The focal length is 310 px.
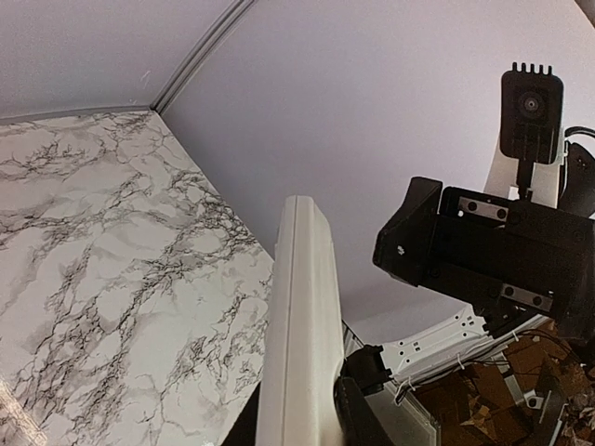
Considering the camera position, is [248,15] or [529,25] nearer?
[529,25]

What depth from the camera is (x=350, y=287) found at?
0.751m

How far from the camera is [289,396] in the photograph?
6.2cm

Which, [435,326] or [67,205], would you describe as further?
[435,326]

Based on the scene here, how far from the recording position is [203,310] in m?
0.490

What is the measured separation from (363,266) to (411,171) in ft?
0.807

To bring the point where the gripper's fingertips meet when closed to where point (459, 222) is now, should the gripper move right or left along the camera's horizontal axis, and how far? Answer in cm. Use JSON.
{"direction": "right", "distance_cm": 9.4}

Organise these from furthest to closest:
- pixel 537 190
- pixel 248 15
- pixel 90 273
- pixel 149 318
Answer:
pixel 248 15 > pixel 149 318 > pixel 90 273 > pixel 537 190

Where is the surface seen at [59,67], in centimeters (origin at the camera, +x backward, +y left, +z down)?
(-38.9, 43.1, -28.7)

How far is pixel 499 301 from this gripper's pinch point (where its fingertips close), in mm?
137

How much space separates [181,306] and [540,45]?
0.853m

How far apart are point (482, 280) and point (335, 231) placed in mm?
554

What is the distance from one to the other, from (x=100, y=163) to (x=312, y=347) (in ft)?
1.865

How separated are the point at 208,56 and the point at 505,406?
9.393 ft

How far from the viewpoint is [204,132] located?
73.2 centimetres

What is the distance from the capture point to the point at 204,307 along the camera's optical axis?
498 millimetres

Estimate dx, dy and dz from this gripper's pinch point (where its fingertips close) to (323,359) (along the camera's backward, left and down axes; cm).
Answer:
(1.6, -0.4, -1.9)

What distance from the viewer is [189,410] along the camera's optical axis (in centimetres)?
36.1

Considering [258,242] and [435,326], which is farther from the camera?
[258,242]

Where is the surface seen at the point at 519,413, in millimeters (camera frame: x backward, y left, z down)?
(-1896, -1816, 1547)

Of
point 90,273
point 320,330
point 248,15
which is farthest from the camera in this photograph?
point 248,15

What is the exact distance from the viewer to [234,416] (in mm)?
406

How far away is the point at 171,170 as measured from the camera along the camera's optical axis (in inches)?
24.75

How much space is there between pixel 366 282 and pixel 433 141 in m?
0.358

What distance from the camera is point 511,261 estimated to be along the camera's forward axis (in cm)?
15.9

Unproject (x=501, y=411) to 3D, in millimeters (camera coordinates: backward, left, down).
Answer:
(-1886, -1593, 1463)

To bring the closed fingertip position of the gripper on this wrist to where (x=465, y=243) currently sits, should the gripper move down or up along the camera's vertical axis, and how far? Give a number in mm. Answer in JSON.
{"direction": "up", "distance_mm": 44}
